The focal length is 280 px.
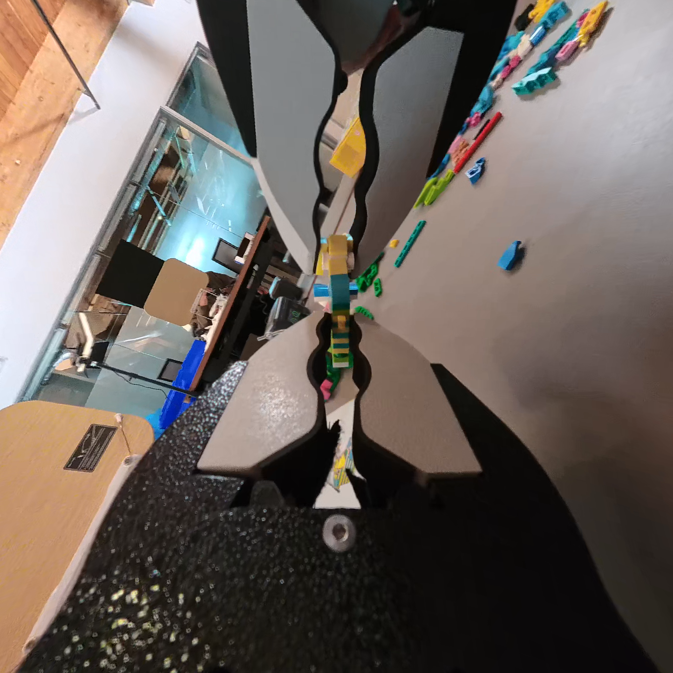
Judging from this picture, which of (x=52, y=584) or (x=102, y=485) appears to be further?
(x=102, y=485)

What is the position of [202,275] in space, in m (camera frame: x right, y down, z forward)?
(-0.779, -0.356, 1.641)

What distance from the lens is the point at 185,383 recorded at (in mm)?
1876

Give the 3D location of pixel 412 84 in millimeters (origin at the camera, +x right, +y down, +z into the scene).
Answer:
(25, -84, 94)

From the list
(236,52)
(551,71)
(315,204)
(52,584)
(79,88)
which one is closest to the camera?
(236,52)

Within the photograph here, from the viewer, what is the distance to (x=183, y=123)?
11.173ft

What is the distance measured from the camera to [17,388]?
3.026 metres

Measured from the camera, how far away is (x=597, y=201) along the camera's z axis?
0.425 feet

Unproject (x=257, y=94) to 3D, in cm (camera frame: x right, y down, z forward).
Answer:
(-2.6, -7.8, 9.1)

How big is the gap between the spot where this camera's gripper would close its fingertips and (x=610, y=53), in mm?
209

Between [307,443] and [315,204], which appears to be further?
[315,204]

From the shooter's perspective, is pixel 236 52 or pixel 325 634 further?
pixel 236 52

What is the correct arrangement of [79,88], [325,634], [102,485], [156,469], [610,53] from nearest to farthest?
[325,634]
[156,469]
[610,53]
[102,485]
[79,88]

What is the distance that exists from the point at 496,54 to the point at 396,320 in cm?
16.7

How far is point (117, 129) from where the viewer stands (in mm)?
3187

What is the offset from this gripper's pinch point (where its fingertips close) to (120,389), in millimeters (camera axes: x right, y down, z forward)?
(-2678, 669, 3361)

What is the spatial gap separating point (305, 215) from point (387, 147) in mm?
39

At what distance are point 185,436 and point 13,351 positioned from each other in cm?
447.5

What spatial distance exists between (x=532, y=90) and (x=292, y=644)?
0.306m

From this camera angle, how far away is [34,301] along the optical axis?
3.033 meters

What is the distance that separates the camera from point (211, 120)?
156.12 inches

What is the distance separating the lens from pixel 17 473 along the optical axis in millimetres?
398

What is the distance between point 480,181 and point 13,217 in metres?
4.448

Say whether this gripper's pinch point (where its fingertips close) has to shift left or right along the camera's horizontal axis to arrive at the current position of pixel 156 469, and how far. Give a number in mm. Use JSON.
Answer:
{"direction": "left", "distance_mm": 40}

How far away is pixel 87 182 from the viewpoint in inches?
122.98

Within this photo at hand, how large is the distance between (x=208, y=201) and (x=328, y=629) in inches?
170.54

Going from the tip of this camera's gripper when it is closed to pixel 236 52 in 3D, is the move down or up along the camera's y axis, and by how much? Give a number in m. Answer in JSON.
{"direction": "up", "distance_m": 0.076}
